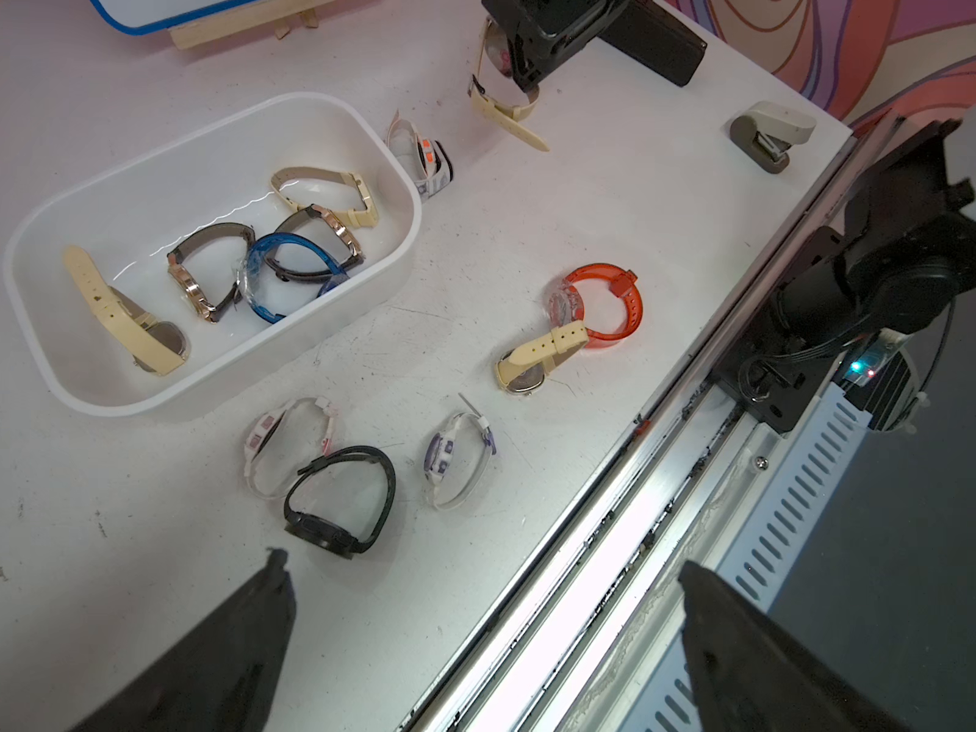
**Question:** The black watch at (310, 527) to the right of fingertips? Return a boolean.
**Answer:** False

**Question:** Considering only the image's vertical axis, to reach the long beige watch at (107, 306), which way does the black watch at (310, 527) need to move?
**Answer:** up

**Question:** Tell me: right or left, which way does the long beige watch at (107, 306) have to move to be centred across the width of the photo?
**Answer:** right

